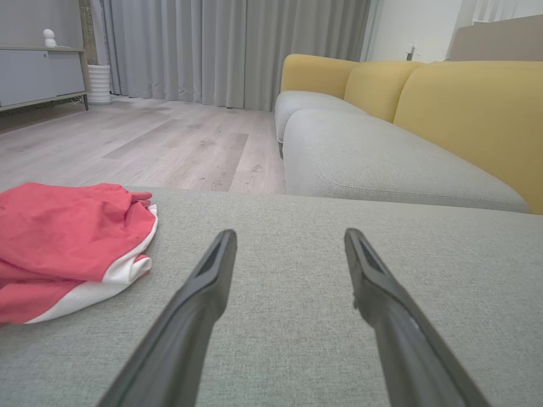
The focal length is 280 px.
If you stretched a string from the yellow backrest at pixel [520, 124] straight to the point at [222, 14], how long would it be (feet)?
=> 10.9 ft
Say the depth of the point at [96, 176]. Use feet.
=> 4.3 ft
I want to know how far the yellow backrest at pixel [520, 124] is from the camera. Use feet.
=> 2.4 ft
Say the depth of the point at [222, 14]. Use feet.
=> 10.4 ft
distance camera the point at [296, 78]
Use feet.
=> 8.8 ft
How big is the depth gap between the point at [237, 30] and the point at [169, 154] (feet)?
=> 5.1 ft
